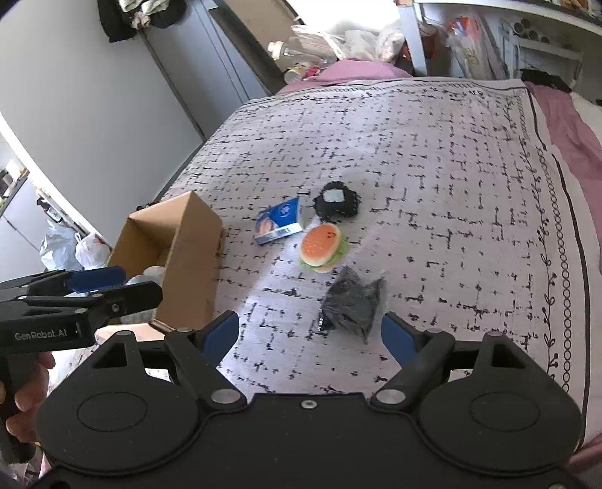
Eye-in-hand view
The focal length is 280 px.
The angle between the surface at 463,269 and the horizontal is 0 degrees.
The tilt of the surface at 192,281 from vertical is 1 degree.
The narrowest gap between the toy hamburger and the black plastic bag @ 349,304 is 1.5 centimeters.
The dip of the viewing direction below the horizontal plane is 48 degrees.
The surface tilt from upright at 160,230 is 0 degrees.
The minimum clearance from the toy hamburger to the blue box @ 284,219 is 3.6 centimeters.
